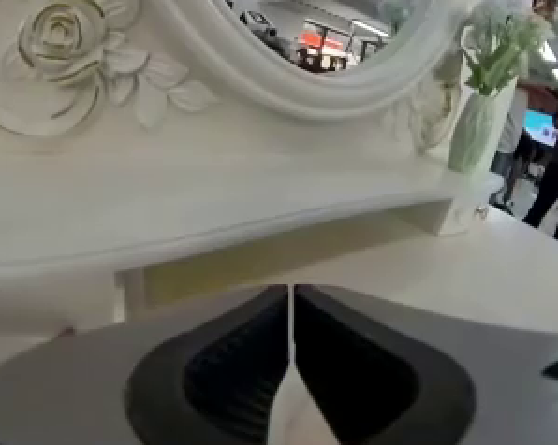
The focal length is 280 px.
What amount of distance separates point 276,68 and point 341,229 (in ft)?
0.733

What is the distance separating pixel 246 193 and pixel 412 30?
0.359 meters

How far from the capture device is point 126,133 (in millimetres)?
217

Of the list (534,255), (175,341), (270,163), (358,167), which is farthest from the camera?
(534,255)

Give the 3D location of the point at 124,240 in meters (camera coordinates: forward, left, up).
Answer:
(0.141, 0.080, -0.012)

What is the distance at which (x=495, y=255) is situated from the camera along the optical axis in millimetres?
372

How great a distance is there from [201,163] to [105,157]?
0.085 m

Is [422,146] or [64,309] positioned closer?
[64,309]

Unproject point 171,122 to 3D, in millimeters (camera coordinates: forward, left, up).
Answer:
(231, 97, 85)

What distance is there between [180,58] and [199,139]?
0.254 feet

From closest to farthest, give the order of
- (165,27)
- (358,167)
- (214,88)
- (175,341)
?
(175,341), (165,27), (214,88), (358,167)

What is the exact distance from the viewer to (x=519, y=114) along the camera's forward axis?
1.287m

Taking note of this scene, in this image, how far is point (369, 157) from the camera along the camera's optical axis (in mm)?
385

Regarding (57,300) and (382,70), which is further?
(382,70)

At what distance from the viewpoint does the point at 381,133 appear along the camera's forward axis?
0.374 metres

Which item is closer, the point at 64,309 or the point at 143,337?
the point at 143,337

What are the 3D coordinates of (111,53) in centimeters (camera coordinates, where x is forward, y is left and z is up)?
(17.2, 13.3, 12.3)

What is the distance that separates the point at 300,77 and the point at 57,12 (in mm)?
217

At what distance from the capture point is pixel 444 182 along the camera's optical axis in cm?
34.0

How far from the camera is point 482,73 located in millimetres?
314

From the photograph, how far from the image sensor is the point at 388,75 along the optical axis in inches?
12.30

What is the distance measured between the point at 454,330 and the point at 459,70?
1.562ft

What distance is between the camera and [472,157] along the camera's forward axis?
1.224 ft
